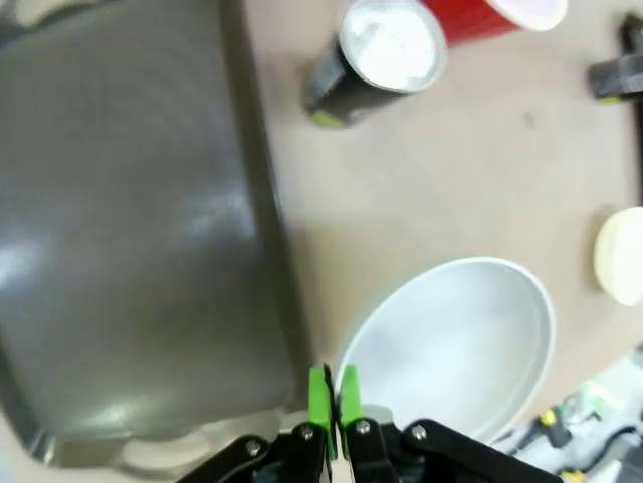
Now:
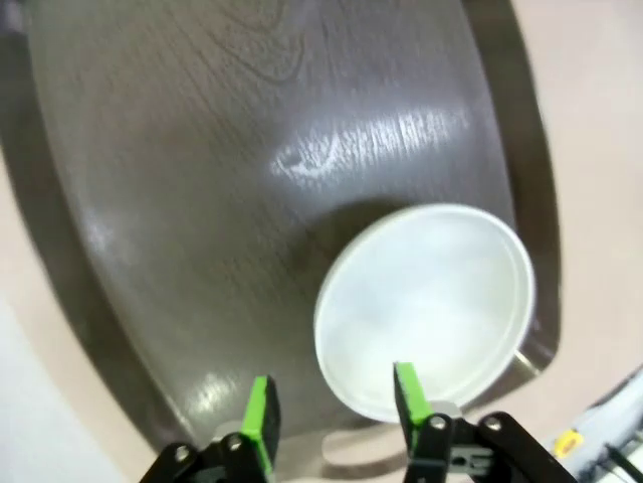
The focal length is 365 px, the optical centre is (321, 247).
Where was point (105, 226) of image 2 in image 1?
out of view
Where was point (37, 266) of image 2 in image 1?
out of view
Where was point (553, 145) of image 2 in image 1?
[324, 232]
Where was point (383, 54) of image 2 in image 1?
[156, 159]
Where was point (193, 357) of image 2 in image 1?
[34, 361]
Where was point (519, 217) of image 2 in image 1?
[277, 295]
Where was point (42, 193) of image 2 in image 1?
out of view
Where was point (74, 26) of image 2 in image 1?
out of view
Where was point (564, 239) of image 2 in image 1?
[339, 318]
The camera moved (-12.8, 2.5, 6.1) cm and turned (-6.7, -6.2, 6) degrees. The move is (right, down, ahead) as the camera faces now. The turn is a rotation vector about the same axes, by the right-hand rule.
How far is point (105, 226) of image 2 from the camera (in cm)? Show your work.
In image 1: out of view, so can't triangulate
Depth ≈ 17.3 cm
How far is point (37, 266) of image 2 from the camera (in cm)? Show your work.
In image 1: out of view, so can't triangulate
Depth ≈ 17.3 cm
